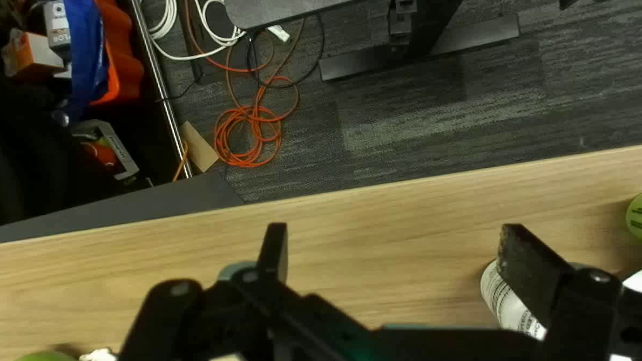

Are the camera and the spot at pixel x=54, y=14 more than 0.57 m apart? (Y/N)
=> Y.
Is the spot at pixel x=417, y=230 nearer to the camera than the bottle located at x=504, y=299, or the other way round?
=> The bottle located at x=504, y=299.
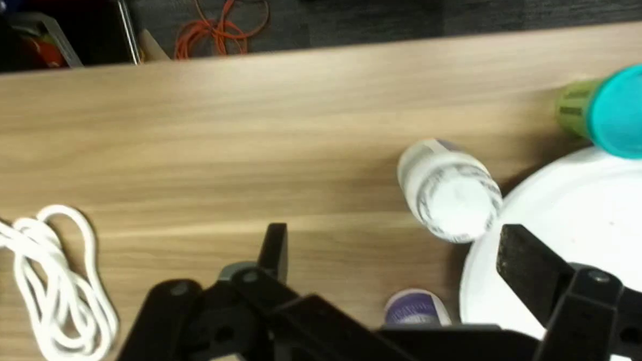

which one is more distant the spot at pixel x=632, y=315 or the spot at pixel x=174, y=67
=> The spot at pixel x=174, y=67.
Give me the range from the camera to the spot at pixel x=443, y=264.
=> 0.293 m.
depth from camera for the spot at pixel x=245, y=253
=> 0.305 m.
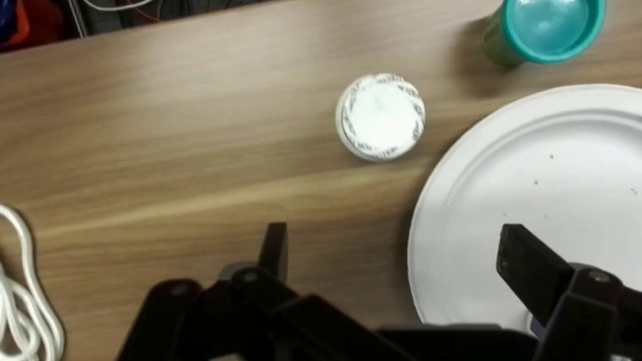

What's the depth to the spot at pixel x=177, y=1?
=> 1.316 m.
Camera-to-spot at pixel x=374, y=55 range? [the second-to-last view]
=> 0.262 m.
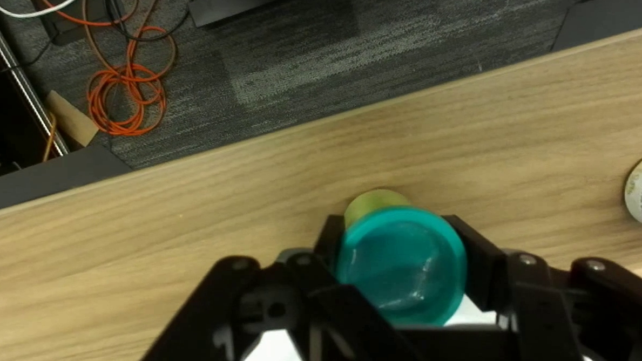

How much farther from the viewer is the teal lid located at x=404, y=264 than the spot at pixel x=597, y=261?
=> 0.038 m.
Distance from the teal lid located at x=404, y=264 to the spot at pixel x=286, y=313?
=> 0.061 m.
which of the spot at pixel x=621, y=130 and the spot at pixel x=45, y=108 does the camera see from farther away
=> The spot at pixel x=45, y=108.
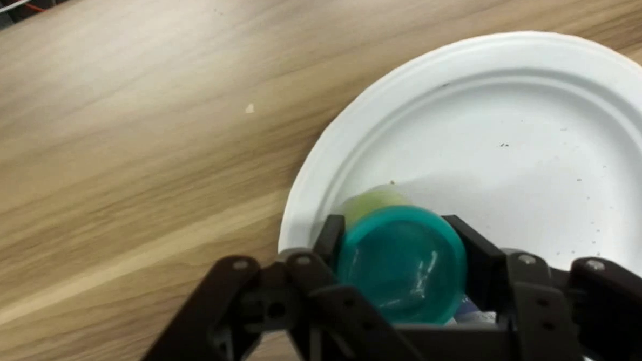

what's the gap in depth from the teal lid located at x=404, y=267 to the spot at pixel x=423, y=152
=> 0.041 m.
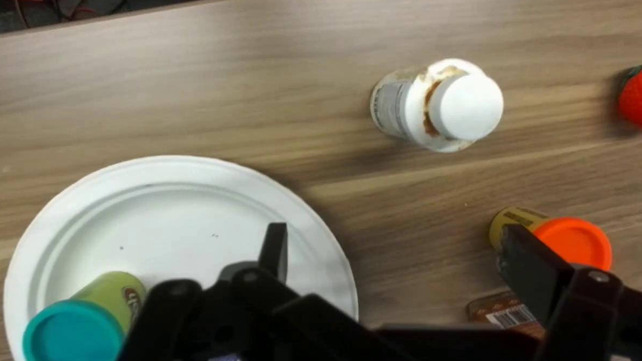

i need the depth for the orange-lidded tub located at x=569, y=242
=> 0.222 m.
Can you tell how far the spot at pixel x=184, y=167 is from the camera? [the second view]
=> 0.292 m.
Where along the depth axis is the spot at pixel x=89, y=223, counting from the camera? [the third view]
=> 0.290 m.
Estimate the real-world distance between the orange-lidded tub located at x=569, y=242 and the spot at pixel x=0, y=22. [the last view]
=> 1.552 m.
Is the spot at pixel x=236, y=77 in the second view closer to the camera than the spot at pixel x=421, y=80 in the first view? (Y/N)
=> Y.
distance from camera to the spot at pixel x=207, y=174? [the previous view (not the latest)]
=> 0.201 m.
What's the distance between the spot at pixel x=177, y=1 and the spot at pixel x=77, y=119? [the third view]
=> 1.213 m.
